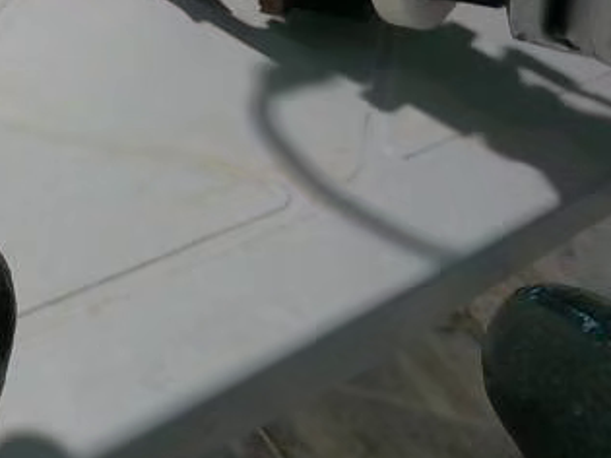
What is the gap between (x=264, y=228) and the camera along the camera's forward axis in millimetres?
181

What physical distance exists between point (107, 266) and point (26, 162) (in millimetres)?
34

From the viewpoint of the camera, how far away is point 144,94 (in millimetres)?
199

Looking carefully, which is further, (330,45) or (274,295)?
(330,45)

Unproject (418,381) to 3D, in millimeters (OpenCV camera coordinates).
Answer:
(143, 199, 1039)

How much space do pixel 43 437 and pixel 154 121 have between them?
0.292 ft

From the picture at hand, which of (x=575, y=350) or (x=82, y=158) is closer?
(x=575, y=350)

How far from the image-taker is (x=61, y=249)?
16.0 centimetres

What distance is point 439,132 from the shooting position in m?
0.223

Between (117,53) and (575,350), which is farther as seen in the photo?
(117,53)

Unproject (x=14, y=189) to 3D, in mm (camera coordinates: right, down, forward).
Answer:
(-64, -9, 167)

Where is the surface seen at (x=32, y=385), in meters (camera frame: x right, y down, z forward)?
(-0.050, 0.029, 0.139)

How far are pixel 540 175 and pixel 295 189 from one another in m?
0.072

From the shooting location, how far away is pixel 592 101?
25.5 centimetres

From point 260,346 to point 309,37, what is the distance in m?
0.110

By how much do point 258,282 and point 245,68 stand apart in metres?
0.072

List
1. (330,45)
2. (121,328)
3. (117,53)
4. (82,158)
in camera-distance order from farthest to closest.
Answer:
(330,45), (117,53), (82,158), (121,328)

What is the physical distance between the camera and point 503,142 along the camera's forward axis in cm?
22.8

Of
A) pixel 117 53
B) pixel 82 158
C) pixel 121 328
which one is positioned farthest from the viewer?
pixel 117 53

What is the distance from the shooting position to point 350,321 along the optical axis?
17.2 cm

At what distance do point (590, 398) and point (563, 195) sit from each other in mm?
145

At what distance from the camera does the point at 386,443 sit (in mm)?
973

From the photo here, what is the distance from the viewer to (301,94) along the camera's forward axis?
0.217 meters
